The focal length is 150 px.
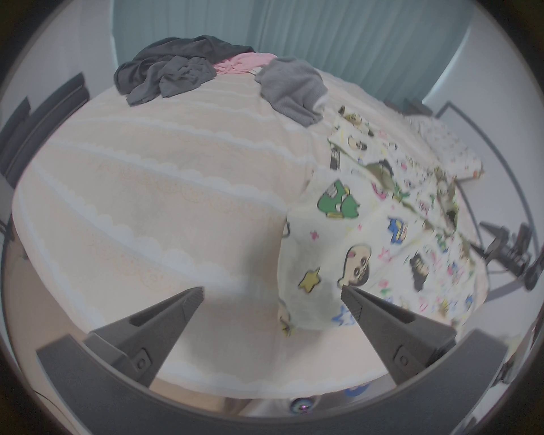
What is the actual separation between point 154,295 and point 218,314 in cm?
4.9

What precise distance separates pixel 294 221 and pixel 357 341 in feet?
0.418

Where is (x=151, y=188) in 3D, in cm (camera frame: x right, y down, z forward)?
(-11.4, -2.7, 11.5)

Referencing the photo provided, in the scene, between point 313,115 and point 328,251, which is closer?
point 328,251

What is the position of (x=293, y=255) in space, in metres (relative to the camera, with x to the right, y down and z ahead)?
(0.019, 0.031, 0.118)

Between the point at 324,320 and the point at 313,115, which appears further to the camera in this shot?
the point at 313,115

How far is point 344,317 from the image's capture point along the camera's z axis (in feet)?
0.334

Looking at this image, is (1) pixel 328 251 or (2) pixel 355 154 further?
(2) pixel 355 154

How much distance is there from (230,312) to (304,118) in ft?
0.951

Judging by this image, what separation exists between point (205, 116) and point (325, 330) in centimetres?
29.9

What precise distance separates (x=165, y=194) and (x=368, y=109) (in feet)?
2.232

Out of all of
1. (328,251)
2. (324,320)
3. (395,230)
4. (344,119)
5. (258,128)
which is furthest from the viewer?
(344,119)

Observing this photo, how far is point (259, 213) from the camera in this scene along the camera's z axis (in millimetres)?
129

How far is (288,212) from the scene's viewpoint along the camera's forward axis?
0.136 m

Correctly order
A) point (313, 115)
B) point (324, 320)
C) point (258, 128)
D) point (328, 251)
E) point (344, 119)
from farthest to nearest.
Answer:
point (344, 119) → point (313, 115) → point (258, 128) → point (328, 251) → point (324, 320)

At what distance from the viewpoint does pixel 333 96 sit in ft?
1.256

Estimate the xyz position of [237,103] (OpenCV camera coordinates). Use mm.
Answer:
(-60, -205, 221)

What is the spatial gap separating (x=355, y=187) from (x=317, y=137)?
0.365 ft

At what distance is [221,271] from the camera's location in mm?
101

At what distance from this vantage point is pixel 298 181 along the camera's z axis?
0.158 m

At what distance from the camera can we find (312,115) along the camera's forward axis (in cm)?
23.0

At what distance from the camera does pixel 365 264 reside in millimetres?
128

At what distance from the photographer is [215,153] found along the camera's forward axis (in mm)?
153
